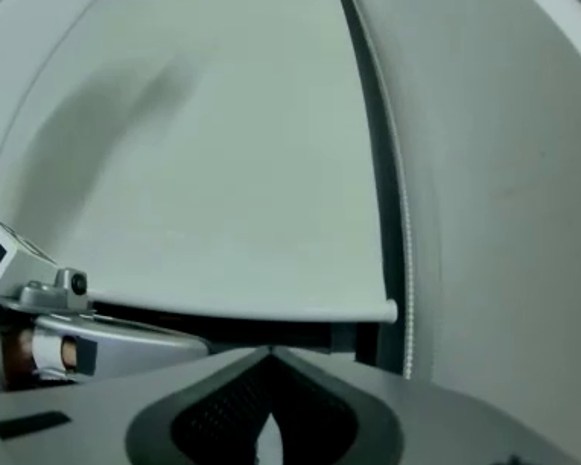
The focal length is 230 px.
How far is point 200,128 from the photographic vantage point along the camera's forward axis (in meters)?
0.258

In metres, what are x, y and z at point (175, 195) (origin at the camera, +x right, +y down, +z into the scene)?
(-0.130, -0.043, 0.240)

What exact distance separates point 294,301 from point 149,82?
373 mm

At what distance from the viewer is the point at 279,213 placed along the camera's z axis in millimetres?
241

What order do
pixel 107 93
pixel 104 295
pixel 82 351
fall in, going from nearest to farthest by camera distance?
pixel 82 351 → pixel 104 295 → pixel 107 93

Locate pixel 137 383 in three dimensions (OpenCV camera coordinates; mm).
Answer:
(-49, 50, 57)

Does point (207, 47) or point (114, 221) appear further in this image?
point (207, 47)

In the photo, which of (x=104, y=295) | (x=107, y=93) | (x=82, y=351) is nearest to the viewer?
(x=82, y=351)

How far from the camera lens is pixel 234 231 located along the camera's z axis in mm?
235

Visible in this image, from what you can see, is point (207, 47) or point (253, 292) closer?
point (253, 292)

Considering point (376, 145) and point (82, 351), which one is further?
point (376, 145)

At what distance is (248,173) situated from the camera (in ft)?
0.814

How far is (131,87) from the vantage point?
10.82 inches

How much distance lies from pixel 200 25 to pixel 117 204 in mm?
356

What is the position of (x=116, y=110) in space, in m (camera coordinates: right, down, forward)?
(-0.258, -0.185, 0.265)

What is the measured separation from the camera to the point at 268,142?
0.258 metres

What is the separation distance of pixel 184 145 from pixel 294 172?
0.139m

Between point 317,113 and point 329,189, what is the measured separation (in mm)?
105

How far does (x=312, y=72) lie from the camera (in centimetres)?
28.7

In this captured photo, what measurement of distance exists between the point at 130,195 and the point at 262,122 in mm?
185

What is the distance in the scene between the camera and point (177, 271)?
22.4 centimetres

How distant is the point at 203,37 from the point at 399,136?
1.162 ft

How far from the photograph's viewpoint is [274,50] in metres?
0.295
